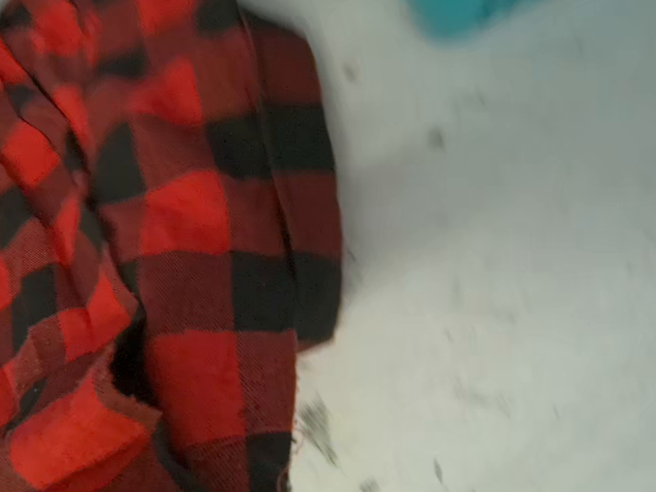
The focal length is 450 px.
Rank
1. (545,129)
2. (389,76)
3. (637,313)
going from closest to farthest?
(637,313)
(545,129)
(389,76)

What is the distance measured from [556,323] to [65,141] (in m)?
0.275

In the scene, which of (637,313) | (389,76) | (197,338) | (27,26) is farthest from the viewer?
(27,26)

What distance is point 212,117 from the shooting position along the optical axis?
22.8 cm

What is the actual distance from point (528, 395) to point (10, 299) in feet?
0.925

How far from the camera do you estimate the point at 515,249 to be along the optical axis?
0.222 m

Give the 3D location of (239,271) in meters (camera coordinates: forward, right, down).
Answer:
(0.198, -0.041, 0.011)

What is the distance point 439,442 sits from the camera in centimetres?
21.1

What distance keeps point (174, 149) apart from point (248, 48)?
6.6 centimetres

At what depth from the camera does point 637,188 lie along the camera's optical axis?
0.218 m

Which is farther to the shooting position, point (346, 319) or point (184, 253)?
point (346, 319)

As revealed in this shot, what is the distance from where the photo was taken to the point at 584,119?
0.747 ft

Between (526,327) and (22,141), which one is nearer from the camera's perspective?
(526,327)

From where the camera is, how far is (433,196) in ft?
0.767

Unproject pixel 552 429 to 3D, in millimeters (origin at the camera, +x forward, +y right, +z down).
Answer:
(204, 88, 71)

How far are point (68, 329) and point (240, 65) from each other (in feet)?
0.527

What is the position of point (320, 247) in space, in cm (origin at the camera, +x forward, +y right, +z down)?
(21.9, -0.6, 0.1)

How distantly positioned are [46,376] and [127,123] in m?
0.132

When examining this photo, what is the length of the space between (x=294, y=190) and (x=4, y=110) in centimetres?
21.4

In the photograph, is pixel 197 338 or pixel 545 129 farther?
pixel 545 129

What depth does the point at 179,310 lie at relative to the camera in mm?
187

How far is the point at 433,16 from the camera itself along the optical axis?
0.713 ft

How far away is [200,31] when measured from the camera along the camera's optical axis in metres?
0.243
